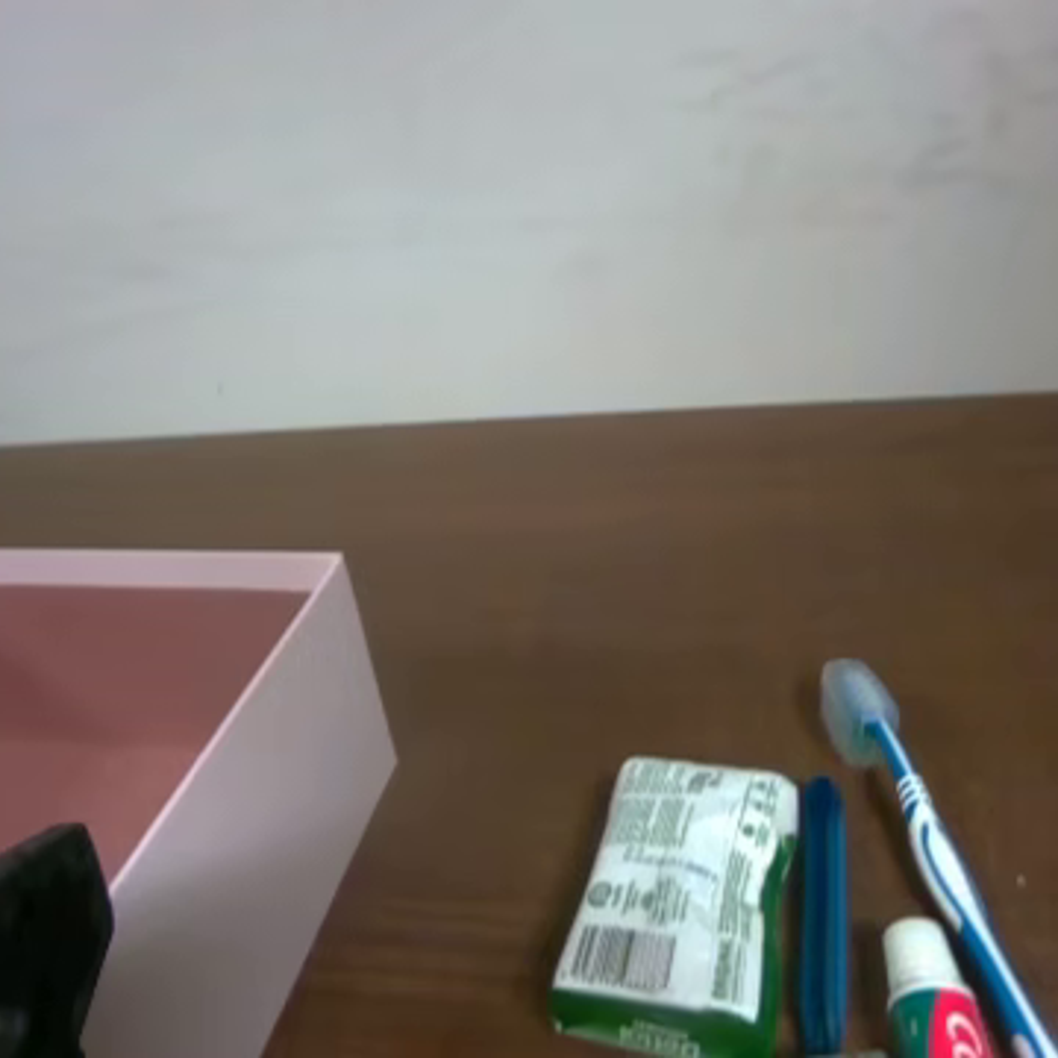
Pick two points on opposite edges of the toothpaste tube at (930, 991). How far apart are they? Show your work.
Physical span ≈ 1.9 cm
Opposite edges: (888, 1003), (962, 984)
Apparent span = √((962 − 888)² + (1003 − 984)²) = 76 px
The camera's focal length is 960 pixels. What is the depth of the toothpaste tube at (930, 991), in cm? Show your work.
Distance from the camera = focal length × physical span / apparent span = 960 × 1.9 / 76 = 24.0 cm
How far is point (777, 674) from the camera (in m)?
0.381
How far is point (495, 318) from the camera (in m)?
0.608
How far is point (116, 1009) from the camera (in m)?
0.201
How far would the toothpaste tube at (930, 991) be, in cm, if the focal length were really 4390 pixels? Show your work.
Distance from the camera = focal length × physical span / apparent span = 4390 × 1.9 / 76 = 109.8 cm
